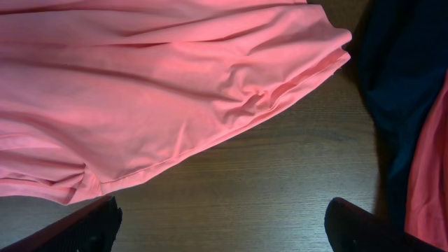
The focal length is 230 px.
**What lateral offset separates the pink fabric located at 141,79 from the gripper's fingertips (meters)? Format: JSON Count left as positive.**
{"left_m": 0.10}

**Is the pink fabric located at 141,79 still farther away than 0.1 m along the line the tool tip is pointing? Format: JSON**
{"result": true}

